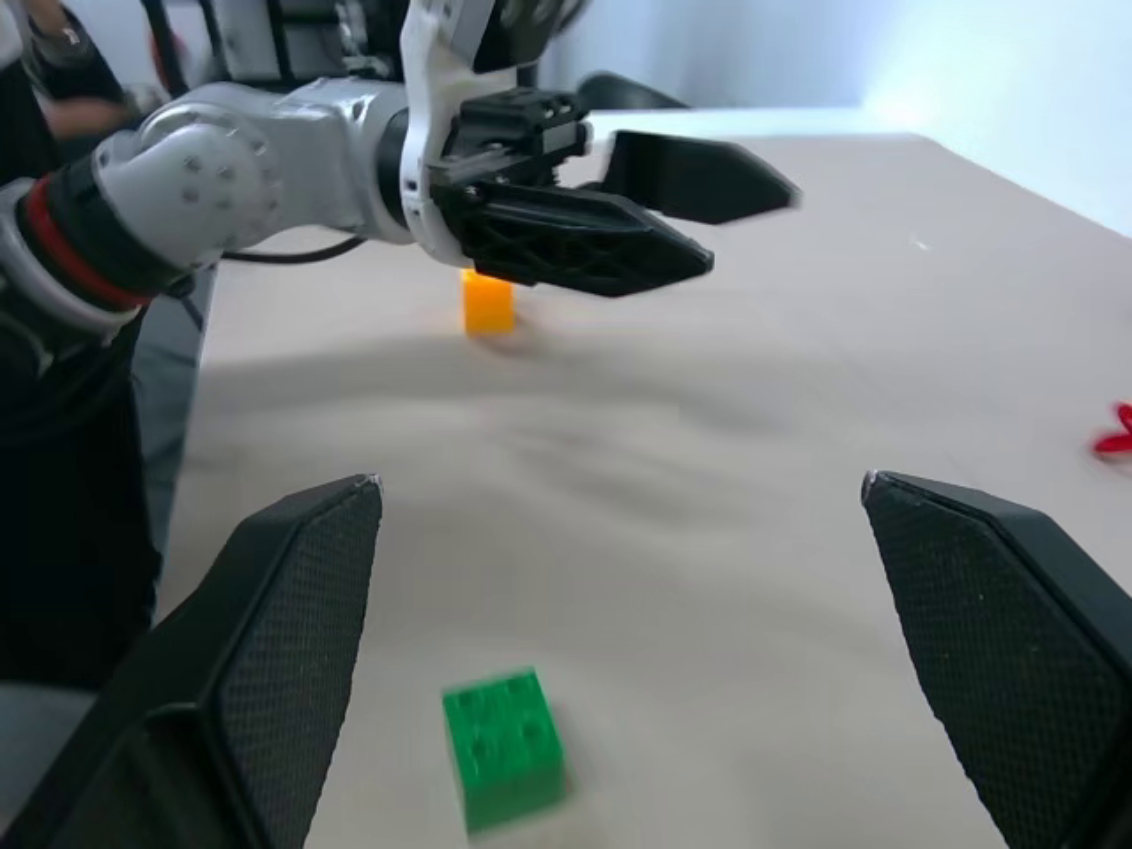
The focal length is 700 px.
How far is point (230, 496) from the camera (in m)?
0.321
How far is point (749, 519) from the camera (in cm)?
31.7
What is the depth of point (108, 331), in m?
0.298
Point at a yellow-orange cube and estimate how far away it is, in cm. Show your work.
Pixel: (490, 301)
Edge pixels: (461, 306), (514, 304)
Apparent size = √((514 - 461)² + (306 - 304)²) = 53 px
Actual size ≈ 3.2 cm
Depth = focal length × actual size / apparent size = 700 × 3.2 / 53 = 42.3 cm
